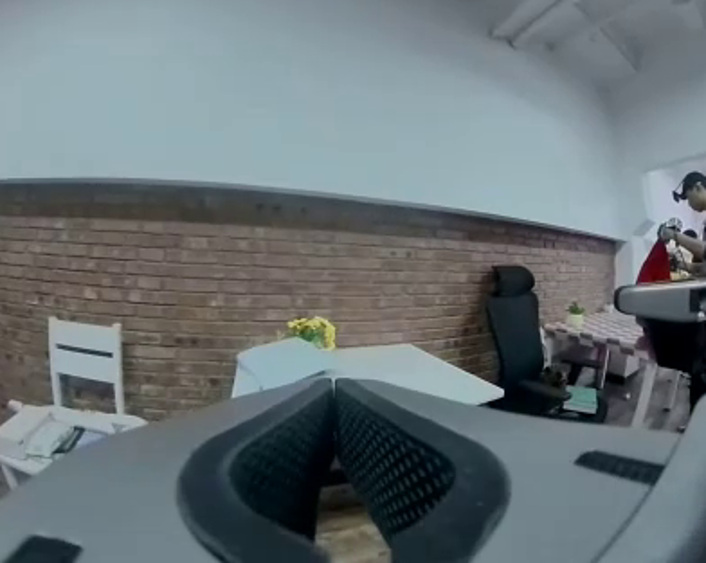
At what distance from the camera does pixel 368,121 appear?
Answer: Approx. 106.7 centimetres.
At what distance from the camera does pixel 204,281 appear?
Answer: Approx. 101.2 centimetres.
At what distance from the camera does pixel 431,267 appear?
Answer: Approx. 137.1 centimetres.
